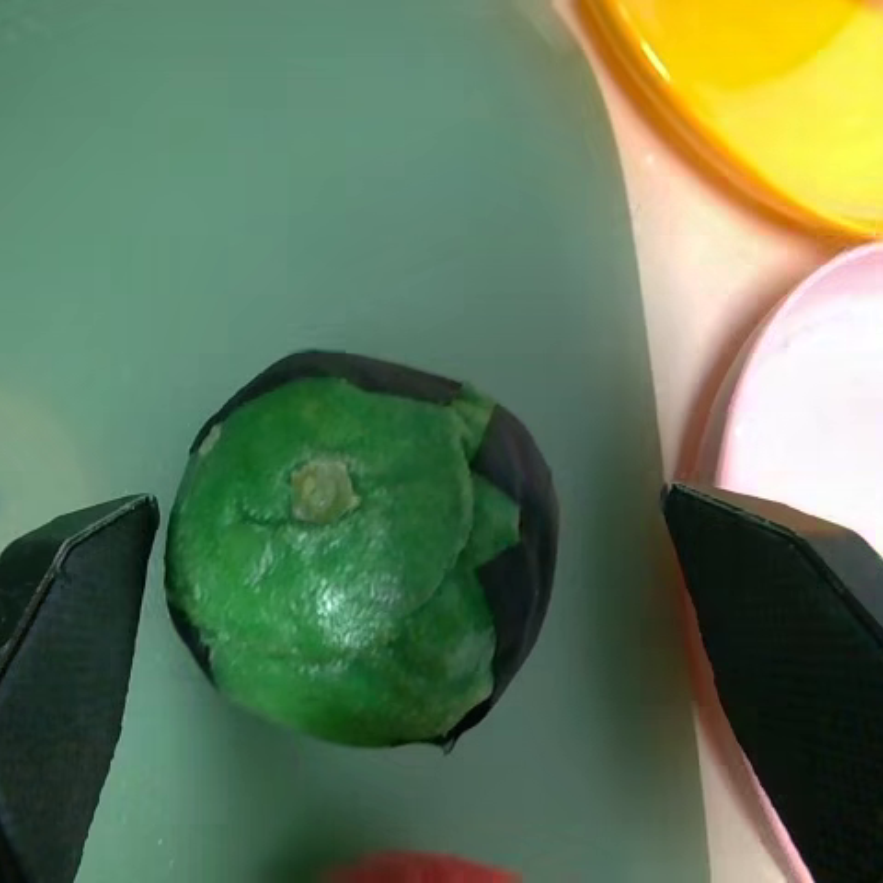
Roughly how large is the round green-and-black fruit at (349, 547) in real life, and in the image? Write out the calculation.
True size ≈ 5.3 cm
Edges: (179, 494), (544, 608)
Size in pixels = sqrt((544 - 179)^2 + (608 - 494)^2) = 382 px
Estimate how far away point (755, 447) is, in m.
0.19
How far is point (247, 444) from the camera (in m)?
0.10
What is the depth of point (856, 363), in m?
0.21
